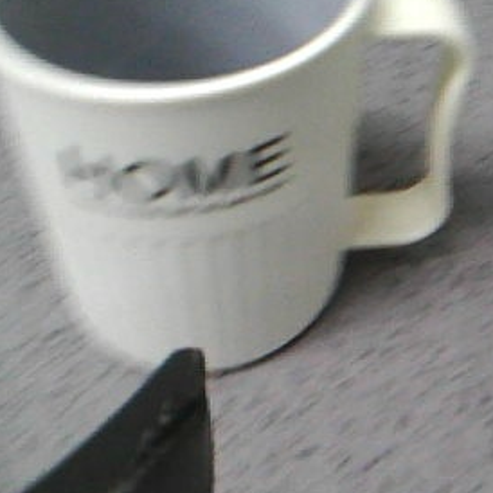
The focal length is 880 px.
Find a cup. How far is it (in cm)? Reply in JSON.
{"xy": [170, 31], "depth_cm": 23.5}
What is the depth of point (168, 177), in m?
0.175
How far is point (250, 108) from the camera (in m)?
0.167
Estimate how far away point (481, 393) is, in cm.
22.7
